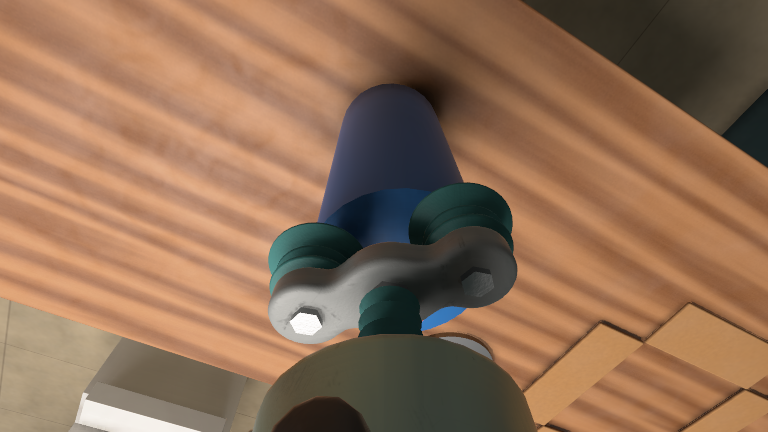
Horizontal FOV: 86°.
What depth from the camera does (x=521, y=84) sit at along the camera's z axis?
0.295m

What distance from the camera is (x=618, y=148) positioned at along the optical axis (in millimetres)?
321

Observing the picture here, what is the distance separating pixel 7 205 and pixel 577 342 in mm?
542

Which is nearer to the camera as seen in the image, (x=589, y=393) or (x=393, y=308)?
(x=393, y=308)

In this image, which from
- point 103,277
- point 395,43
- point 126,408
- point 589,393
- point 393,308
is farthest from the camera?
point 126,408

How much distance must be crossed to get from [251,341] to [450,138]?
11.36 inches

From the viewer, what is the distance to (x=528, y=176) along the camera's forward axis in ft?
1.090

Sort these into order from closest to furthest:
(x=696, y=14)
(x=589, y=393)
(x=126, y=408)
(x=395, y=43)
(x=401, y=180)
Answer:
(x=401, y=180) → (x=395, y=43) → (x=589, y=393) → (x=696, y=14) → (x=126, y=408)

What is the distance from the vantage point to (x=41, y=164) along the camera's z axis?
12.71 inches

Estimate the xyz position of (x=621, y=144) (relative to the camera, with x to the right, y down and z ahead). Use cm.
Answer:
(18.5, -5.6, 31.9)

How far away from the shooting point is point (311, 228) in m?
0.128

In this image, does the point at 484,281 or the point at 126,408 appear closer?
the point at 484,281

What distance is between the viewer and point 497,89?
11.69 inches

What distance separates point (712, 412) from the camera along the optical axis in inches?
19.07

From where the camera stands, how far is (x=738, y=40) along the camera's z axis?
106.7 cm

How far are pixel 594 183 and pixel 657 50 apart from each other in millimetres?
1007

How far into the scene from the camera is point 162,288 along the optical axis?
38.7cm

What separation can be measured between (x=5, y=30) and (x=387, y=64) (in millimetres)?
256

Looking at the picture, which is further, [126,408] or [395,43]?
[126,408]

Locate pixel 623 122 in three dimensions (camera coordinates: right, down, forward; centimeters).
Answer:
(18.1, -7.1, 31.0)

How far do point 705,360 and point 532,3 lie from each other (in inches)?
35.28

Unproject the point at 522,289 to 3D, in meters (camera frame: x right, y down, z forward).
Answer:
(0.133, 0.070, 0.393)

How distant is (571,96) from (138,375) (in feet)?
4.907
